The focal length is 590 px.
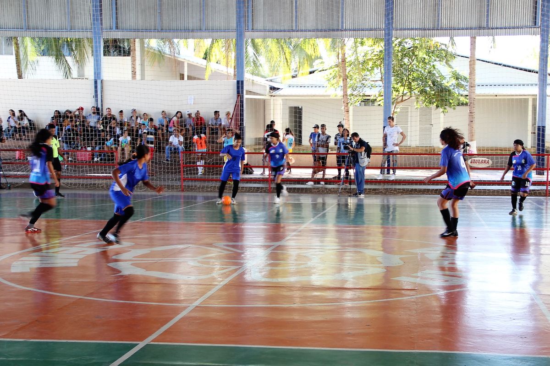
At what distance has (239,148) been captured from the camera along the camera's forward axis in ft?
51.5

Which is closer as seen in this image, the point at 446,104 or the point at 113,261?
the point at 113,261

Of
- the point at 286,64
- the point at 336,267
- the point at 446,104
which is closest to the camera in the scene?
the point at 336,267

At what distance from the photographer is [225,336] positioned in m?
5.38

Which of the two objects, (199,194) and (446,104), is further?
(446,104)

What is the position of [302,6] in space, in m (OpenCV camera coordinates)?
(1.09, -7.07, 23.55)

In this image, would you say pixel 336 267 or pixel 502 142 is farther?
pixel 502 142

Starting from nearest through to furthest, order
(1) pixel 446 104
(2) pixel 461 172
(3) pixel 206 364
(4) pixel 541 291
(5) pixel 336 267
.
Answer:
(3) pixel 206 364 < (4) pixel 541 291 < (5) pixel 336 267 < (2) pixel 461 172 < (1) pixel 446 104

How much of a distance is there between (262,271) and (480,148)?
1073 inches

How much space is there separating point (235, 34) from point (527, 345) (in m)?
20.3

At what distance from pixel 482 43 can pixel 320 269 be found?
30778 millimetres

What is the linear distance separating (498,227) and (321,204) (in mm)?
5448

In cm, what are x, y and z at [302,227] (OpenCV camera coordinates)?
(57, 92, 1220)

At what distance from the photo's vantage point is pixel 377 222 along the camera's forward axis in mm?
13039

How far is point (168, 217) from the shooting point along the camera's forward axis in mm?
13797

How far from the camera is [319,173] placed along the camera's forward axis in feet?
78.5

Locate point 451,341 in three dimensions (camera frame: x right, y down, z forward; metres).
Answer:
(1.58, 1.42, 5.27)

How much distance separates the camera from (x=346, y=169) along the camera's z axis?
19391mm

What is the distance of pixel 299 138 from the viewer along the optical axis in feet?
109

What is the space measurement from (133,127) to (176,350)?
62.3 ft

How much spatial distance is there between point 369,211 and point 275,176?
2933mm

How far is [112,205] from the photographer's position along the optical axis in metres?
16.0

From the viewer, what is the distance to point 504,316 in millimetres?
5996
